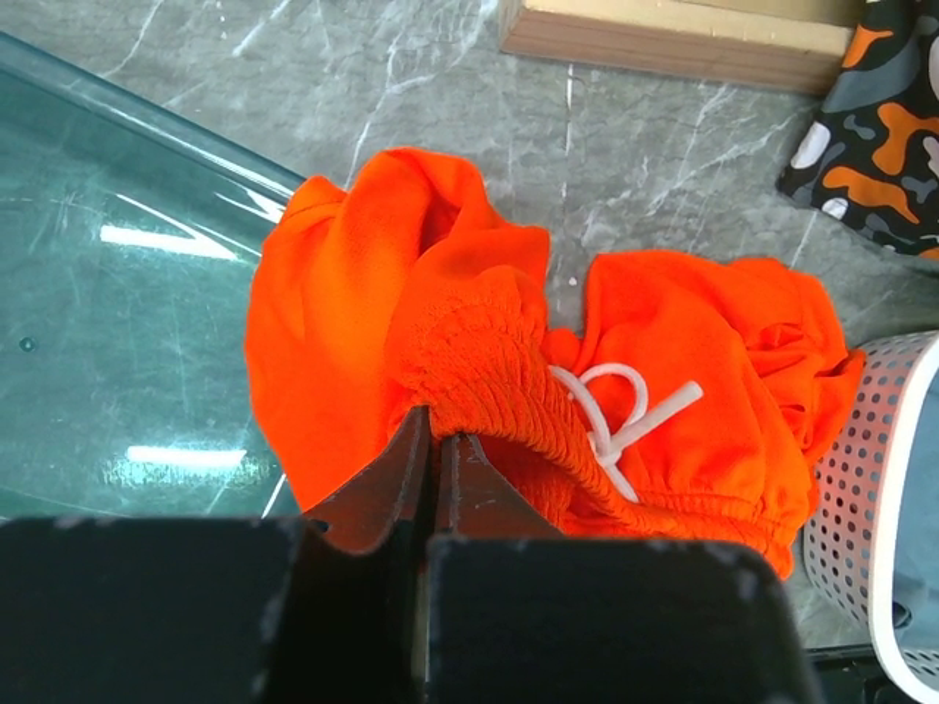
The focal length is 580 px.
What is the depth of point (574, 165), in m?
0.35
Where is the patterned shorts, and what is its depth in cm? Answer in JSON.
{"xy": [866, 162], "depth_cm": 35.9}
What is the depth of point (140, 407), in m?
0.31
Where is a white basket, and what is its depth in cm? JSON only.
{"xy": [853, 534], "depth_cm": 34.3}
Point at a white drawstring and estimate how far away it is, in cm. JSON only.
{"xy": [608, 446], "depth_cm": 28.5}
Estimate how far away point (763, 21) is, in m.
0.32
